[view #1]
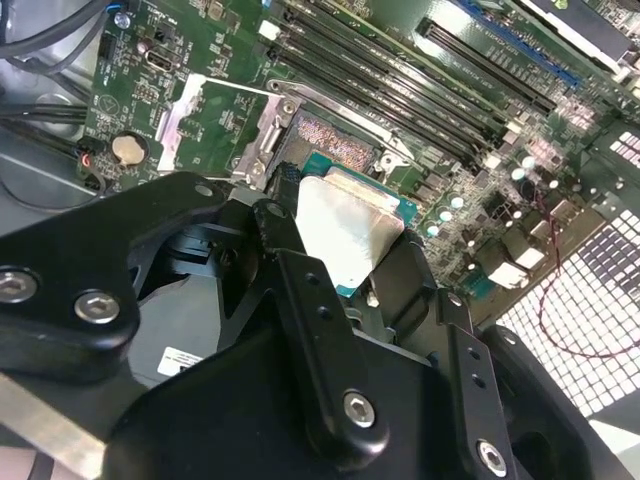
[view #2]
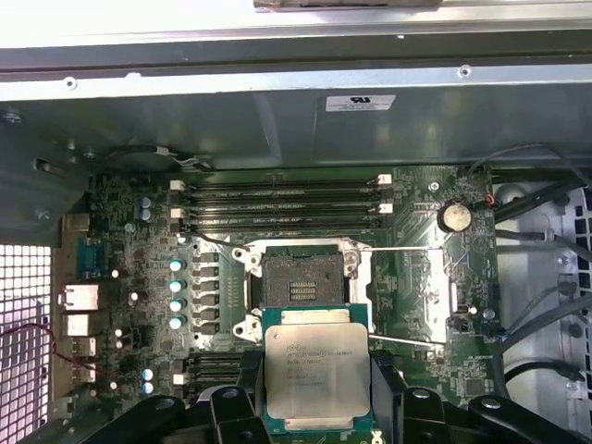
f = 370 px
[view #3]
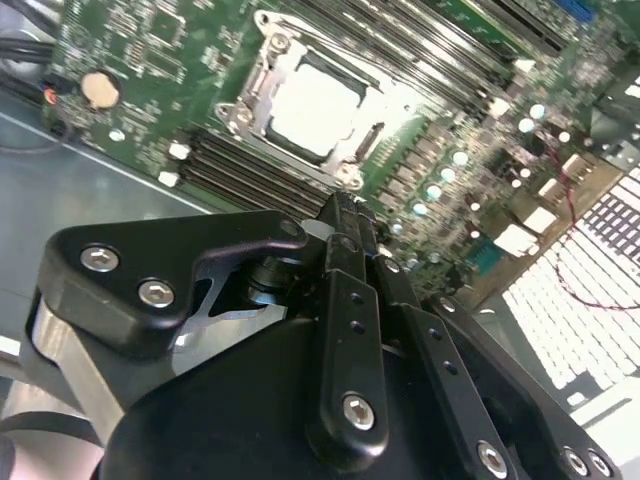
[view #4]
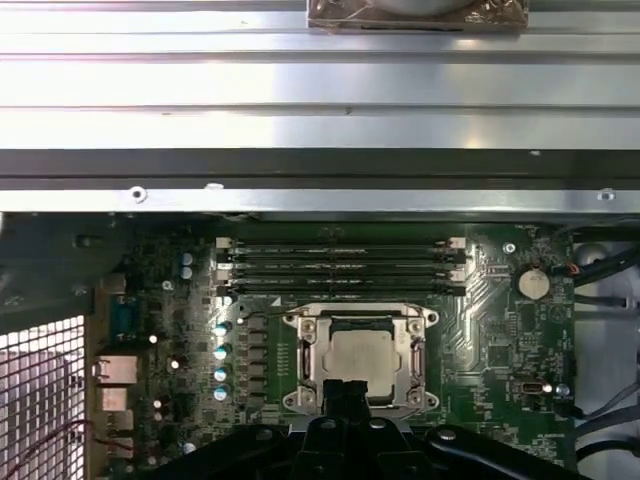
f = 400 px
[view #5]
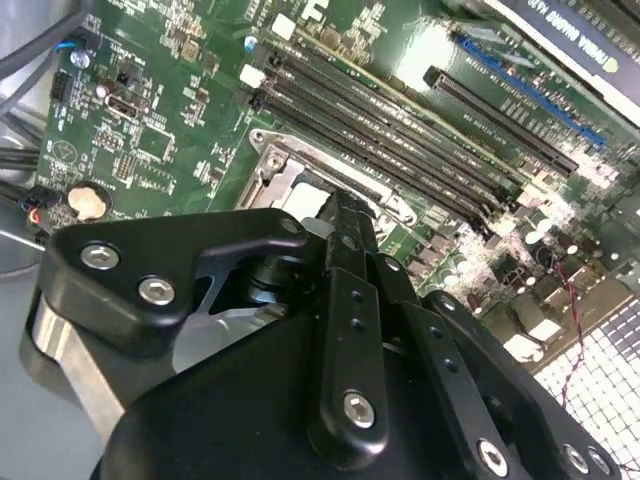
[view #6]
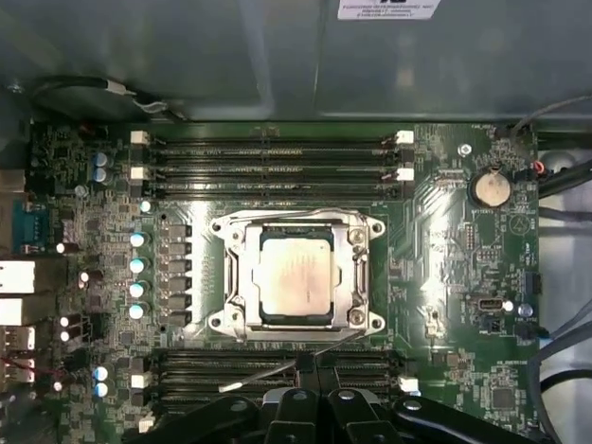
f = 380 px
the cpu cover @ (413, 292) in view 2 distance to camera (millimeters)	267
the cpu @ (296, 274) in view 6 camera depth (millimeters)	212
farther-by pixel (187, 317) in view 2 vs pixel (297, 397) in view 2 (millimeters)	117
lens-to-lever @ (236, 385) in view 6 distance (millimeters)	211
